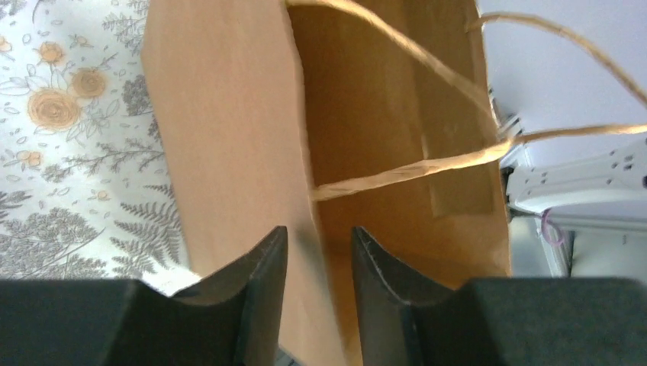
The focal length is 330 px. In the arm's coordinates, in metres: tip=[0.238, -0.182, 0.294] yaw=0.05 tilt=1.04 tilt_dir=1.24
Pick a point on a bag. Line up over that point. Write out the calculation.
Bag: pixel (384, 126)
Where the gripper would land: (193, 212)
Error right in the picture ~ 0.078 m
Error up in the picture ~ 0.065 m
Picture right, in the arm's axes = (cos(yaw), sin(yaw)) = (cos(0.05), sin(0.05)) = (0.999, 0.050)
Picture up, in the arm's axes = (-sin(yaw), cos(yaw)) = (-0.050, 0.999)
Move = error right * picture right + error up * picture up = 0.078 * (0.999, 0.050) + 0.065 * (-0.050, 0.999) = (0.075, 0.069) m
Goal = tip + move = (0.238, -0.182) + (0.075, 0.069) = (0.313, -0.113) m
Distance to move = sqrt(0.075**2 + 0.069**2) = 0.102 m
Lined up to begin with (within 0.02 m)? 0.102 >= 0.02, so no
